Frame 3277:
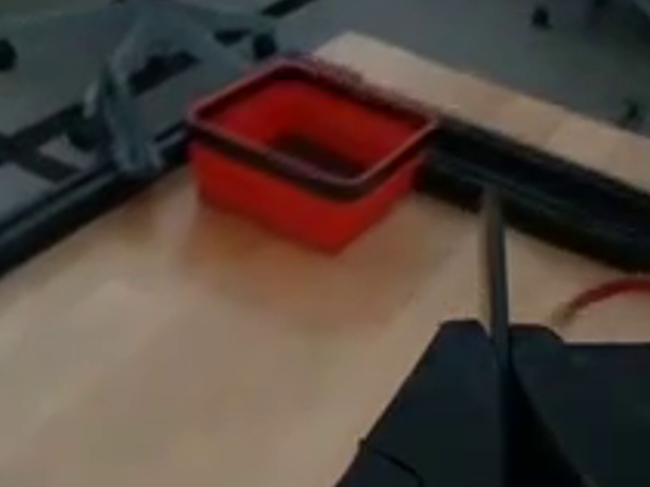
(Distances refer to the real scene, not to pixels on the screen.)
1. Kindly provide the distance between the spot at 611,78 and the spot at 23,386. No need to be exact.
2392 mm
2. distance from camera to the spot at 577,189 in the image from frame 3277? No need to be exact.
614 mm
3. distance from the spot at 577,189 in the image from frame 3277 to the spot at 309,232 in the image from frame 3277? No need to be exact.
182 mm
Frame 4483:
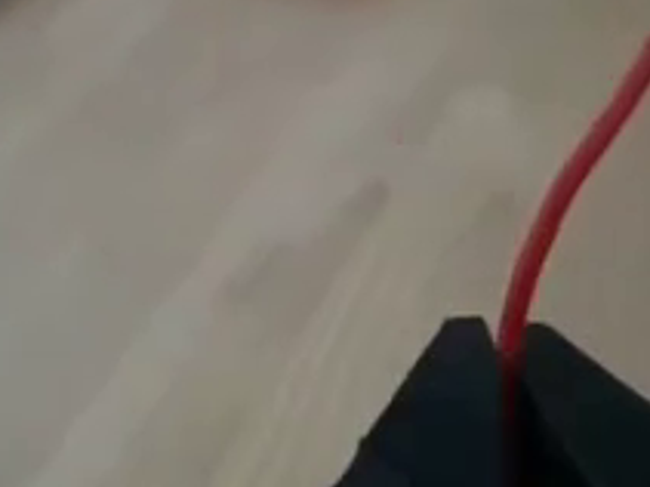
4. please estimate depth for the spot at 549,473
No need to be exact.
81 mm
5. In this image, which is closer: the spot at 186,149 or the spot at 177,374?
The spot at 177,374
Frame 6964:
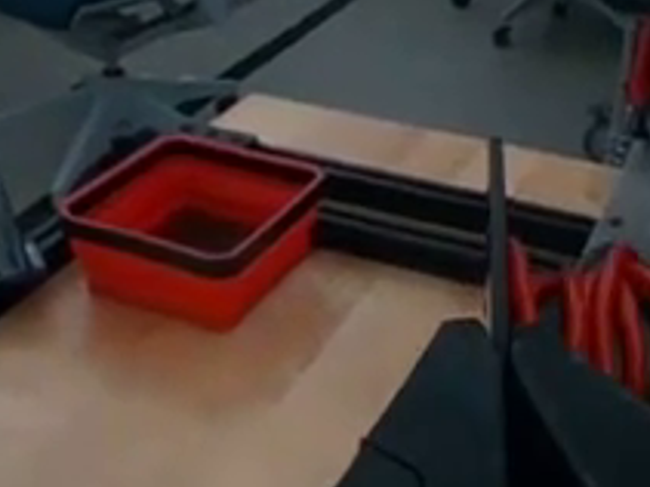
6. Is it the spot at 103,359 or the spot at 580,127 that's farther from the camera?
The spot at 580,127
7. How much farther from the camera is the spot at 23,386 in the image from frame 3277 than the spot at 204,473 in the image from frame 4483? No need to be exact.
192 mm
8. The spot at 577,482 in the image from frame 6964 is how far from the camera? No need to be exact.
73 mm
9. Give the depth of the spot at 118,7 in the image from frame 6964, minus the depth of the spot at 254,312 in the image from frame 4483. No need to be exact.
1698 mm
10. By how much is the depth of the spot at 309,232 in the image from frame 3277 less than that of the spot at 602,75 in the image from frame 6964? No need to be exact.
2208 mm
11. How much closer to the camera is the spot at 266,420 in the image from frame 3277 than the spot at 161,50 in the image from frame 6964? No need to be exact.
2410 mm
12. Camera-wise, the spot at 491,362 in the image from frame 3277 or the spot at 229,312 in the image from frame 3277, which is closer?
The spot at 491,362 in the image from frame 3277
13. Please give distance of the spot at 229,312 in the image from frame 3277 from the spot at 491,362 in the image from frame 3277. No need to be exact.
415 mm
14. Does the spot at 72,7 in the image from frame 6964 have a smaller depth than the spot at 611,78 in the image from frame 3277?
Yes
